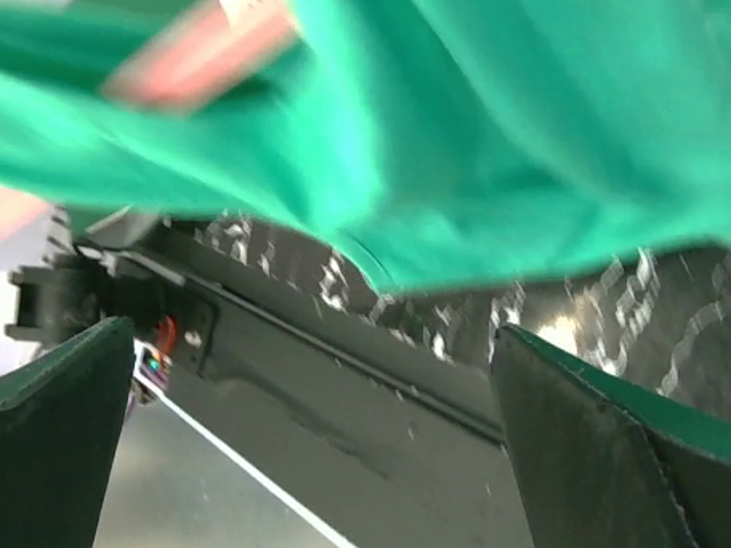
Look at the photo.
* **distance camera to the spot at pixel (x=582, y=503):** 10.0 cm
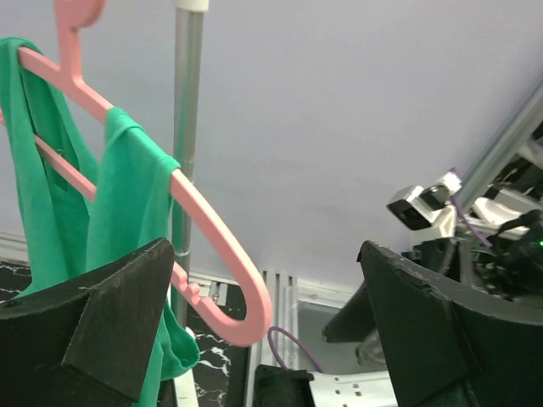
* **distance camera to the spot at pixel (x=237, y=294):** 69.0 cm
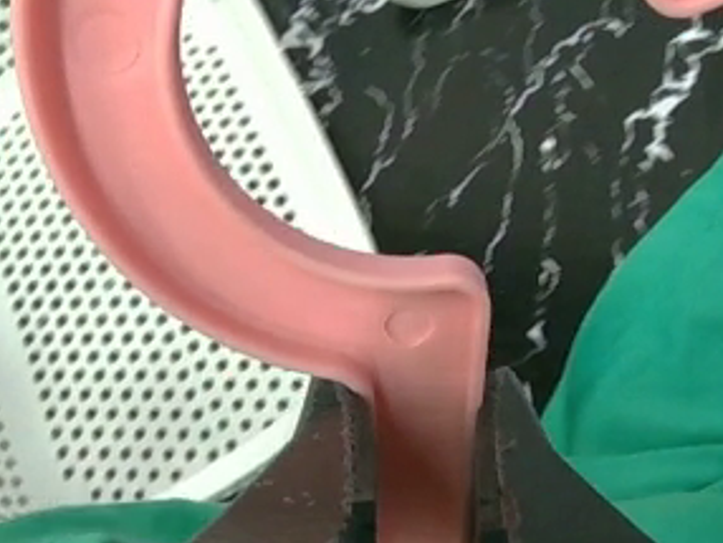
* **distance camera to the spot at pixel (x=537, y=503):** 9.0 cm
